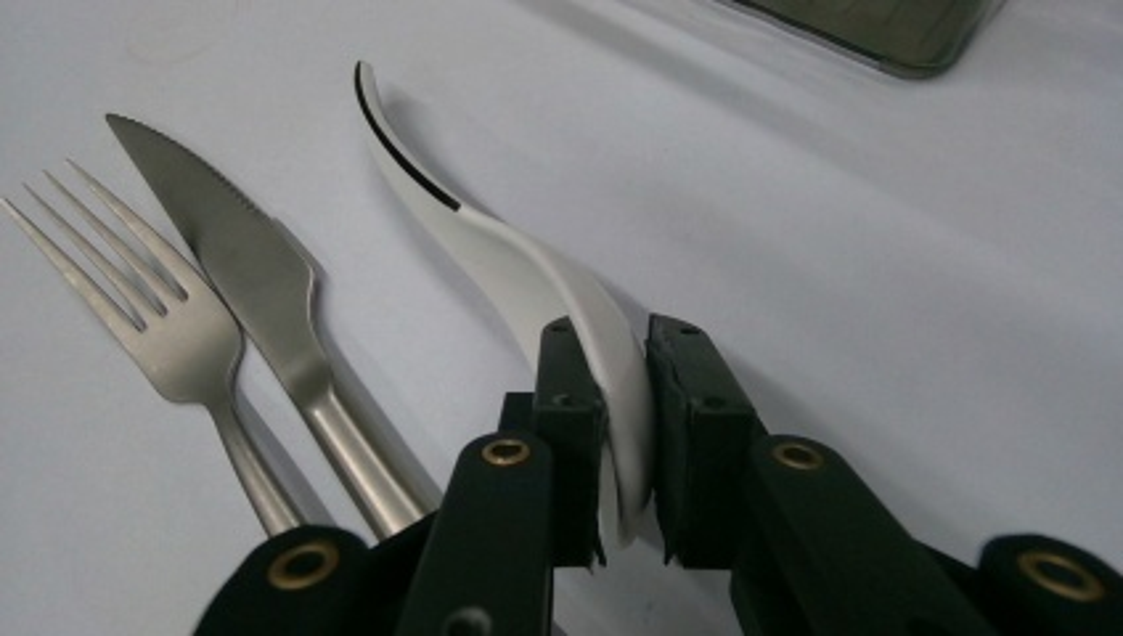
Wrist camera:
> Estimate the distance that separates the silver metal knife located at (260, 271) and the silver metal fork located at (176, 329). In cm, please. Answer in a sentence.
Between the silver metal knife located at (260, 271) and the silver metal fork located at (176, 329), the distance is 2.4 centimetres.
